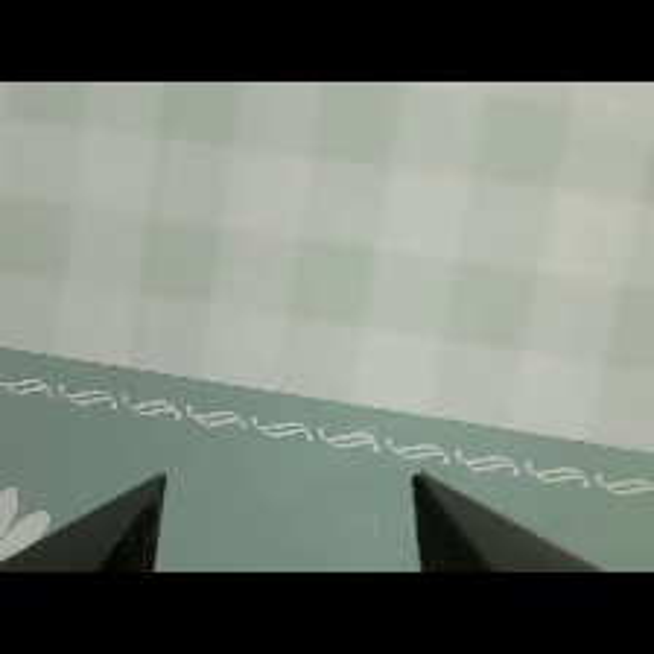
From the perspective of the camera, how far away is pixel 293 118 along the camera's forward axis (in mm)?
337

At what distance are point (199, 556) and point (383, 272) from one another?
7.01 inches

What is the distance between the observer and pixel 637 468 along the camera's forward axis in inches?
13.29

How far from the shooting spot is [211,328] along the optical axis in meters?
0.350

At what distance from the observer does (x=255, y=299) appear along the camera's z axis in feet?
1.137

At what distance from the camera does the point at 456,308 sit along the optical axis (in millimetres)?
338

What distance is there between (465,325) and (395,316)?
3.5cm

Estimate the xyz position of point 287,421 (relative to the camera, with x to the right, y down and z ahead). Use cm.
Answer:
(0.2, 3.0, 35.0)

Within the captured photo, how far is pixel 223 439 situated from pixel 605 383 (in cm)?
19.6

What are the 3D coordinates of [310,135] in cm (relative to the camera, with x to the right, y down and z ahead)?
(1.4, -11.5, 33.7)

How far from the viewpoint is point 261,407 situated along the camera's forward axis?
351 mm

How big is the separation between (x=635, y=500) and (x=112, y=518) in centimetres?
28.4

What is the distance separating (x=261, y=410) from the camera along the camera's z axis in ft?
1.151

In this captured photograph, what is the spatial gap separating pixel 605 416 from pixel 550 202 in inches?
4.33

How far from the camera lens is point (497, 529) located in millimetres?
153

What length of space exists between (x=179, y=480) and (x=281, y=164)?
17.3cm

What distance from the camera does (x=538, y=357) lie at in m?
0.337

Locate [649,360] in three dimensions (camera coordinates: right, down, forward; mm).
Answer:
(181, -2, 333)
